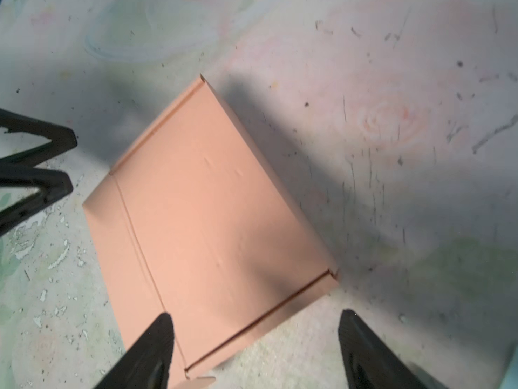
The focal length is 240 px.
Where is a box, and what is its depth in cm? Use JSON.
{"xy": [212, 252], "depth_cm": 14.2}
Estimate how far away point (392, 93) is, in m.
0.161
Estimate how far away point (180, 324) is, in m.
0.143
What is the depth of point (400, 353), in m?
0.136
